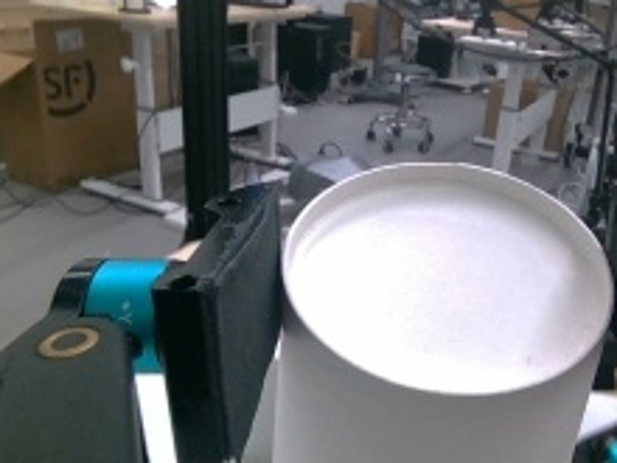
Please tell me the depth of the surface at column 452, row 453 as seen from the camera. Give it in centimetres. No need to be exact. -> 8
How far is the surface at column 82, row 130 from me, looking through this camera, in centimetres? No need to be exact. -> 258
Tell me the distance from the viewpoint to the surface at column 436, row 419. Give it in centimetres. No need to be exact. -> 8
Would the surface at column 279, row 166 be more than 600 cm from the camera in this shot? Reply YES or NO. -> NO.
